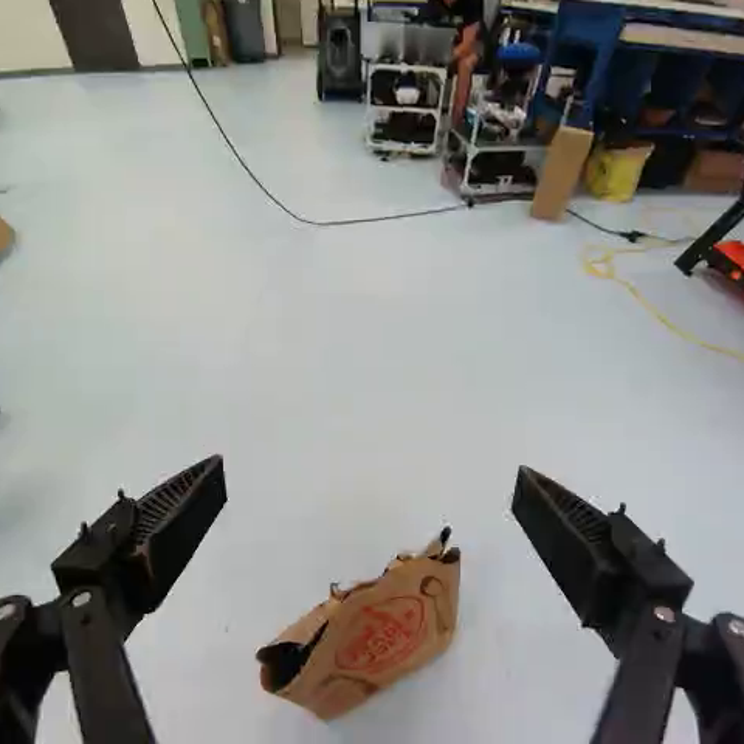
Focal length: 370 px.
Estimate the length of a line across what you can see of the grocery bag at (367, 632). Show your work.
Physical span: about 35.3 cm
Edge pixels: (271, 692), (460, 576)
Apparent span = sqrt((460 - 271)^2 + (692 - 576)^2) = 222 px
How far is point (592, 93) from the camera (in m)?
2.07
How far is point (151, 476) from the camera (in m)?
1.07
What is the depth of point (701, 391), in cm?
130.9
